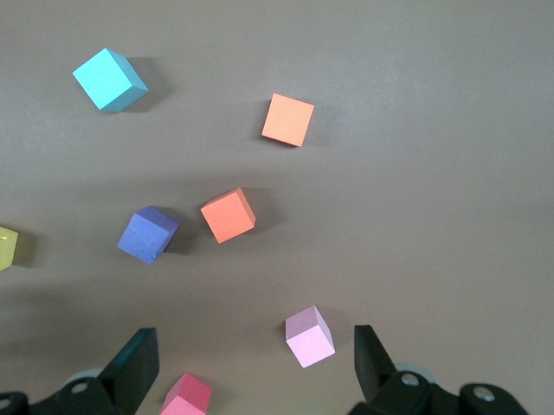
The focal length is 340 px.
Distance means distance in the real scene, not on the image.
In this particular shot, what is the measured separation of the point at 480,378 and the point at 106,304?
2.302 feet

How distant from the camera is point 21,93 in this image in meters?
0.51

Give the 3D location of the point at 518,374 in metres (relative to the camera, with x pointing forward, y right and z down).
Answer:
(0.623, 0.450, 0.312)

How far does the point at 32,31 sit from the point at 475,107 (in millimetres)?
684

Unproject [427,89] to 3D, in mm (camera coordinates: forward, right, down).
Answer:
(515, 230, -185)

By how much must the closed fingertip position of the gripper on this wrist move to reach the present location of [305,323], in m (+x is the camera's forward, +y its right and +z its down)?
(0.388, 0.056, 0.130)

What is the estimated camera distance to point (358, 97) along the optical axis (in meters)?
0.52

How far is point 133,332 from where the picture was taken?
60.0 cm

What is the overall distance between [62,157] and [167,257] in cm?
23.1

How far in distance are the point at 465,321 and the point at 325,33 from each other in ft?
1.79

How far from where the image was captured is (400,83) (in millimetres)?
514

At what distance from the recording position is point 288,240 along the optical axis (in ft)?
1.85

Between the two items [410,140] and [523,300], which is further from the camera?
[523,300]

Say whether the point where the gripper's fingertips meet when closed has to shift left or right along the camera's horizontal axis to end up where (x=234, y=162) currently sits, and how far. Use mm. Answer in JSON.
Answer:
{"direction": "left", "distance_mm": 61}

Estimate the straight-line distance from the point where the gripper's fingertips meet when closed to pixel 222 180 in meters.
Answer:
0.40

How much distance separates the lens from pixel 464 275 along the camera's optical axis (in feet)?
1.90

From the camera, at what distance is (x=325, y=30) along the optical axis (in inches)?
19.59

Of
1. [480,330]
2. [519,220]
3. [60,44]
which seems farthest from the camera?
[480,330]

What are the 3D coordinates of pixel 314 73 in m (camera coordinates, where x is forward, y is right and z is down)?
(0.510, 0.055, -0.208)

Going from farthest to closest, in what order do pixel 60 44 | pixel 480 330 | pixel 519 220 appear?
pixel 480 330 → pixel 519 220 → pixel 60 44

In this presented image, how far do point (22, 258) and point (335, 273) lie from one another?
538mm

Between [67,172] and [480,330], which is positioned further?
[480,330]

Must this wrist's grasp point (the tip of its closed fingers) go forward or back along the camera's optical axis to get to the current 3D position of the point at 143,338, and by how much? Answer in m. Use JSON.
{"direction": "back", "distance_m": 0.028}

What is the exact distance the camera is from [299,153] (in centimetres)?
53.5

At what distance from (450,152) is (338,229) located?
0.22 m

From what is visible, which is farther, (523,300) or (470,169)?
(523,300)

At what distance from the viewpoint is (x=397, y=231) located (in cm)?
56.3
